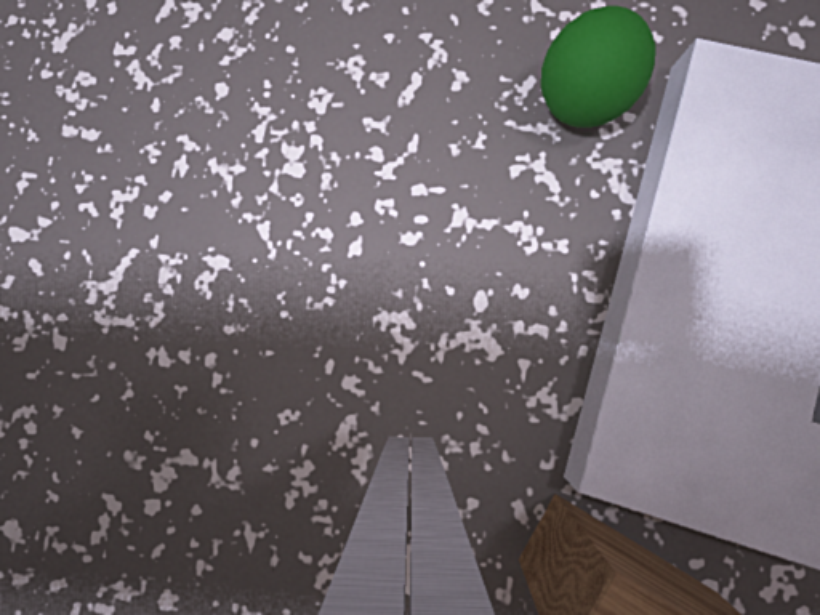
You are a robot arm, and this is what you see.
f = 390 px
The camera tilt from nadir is 6°.
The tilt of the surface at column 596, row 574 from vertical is 0°.
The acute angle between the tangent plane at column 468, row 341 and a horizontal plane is 0°.
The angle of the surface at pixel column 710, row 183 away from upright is 90°.
